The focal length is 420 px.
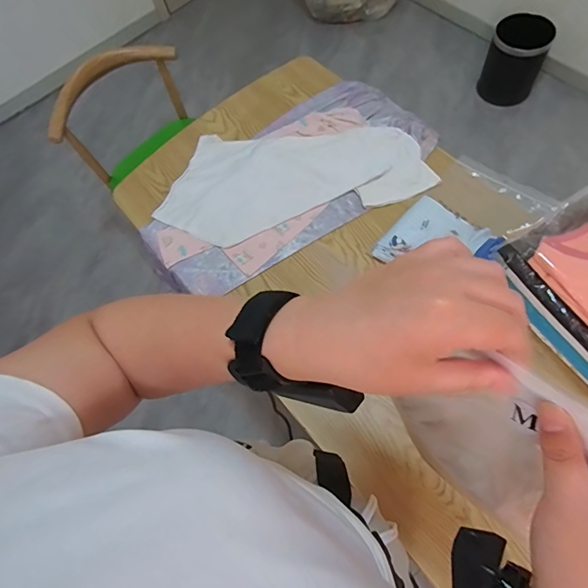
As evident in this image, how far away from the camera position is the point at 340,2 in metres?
2.092

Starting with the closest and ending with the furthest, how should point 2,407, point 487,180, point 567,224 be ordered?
1. point 2,407
2. point 567,224
3. point 487,180

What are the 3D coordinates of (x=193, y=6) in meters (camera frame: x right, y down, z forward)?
(-0.579, -1.666, 2.420)

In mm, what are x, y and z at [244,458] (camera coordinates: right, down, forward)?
(-32, 106, 269)

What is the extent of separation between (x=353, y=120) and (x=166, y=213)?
461mm

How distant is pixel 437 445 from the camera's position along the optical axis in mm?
369

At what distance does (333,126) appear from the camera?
935 millimetres

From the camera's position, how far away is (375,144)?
35.11 inches

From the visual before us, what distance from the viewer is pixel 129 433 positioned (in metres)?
0.252

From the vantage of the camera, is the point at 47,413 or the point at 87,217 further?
the point at 87,217

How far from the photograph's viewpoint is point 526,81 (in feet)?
5.901

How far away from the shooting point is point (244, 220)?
858mm

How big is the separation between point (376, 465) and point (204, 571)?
529 mm

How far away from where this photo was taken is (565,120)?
1831 mm

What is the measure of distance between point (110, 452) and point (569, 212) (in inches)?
27.28

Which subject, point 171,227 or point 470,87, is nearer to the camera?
point 171,227

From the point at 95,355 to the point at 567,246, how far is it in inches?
25.31

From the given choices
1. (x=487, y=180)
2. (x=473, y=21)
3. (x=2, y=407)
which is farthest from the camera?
(x=473, y=21)

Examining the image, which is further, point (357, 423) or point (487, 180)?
point (487, 180)

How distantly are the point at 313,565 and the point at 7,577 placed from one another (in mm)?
146

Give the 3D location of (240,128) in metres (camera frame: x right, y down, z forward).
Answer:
(-0.128, -0.398, 1.004)

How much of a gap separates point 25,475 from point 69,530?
0.037 metres

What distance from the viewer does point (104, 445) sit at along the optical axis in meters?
0.240
